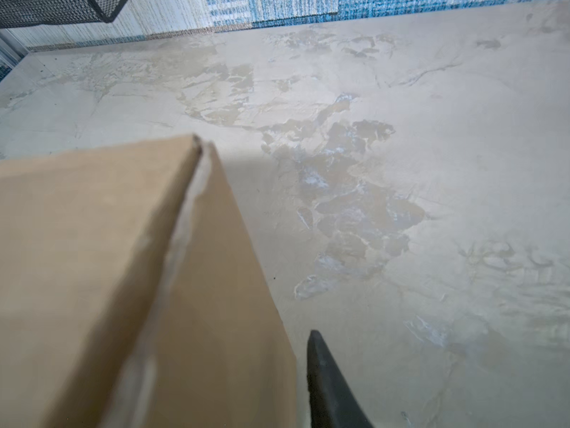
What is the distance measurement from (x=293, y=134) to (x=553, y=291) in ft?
0.720

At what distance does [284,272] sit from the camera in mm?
186

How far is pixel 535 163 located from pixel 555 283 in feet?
0.294

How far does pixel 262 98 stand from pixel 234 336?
262 millimetres

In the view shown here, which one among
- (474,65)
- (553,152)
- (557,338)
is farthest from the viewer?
(474,65)

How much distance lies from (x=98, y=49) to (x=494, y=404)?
623mm

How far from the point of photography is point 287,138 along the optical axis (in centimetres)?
24.4

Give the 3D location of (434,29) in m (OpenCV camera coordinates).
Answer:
(0.176, -0.203, 0.285)

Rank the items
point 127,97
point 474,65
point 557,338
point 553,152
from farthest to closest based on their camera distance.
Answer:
point 127,97 > point 474,65 > point 553,152 > point 557,338

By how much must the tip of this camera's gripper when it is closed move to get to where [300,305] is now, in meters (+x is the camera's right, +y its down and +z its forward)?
(0.014, 0.012, 0.078)

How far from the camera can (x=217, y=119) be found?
0.273m

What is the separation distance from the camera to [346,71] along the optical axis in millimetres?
275

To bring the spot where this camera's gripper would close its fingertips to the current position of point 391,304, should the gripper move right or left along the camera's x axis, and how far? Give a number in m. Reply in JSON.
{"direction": "right", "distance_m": 0.075}

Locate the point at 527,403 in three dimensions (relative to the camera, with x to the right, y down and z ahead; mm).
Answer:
(132, 96, 135)

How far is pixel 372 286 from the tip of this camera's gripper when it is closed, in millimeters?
101

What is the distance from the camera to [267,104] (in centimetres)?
27.1

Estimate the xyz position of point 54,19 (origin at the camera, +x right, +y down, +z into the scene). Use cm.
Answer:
(-25.9, -20.4, 26.1)

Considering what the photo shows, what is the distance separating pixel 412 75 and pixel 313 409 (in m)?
0.294

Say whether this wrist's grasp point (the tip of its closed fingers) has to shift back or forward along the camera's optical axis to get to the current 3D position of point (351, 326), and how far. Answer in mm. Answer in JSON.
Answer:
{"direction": "forward", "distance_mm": 68}

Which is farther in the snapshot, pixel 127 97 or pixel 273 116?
pixel 127 97

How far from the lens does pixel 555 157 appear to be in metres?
0.193

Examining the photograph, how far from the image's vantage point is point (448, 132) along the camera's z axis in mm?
218

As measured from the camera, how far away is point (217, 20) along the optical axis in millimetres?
380

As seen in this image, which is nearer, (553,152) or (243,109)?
(553,152)

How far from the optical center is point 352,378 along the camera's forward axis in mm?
151

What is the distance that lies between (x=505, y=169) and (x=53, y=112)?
21.14 inches

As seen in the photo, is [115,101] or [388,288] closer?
[388,288]
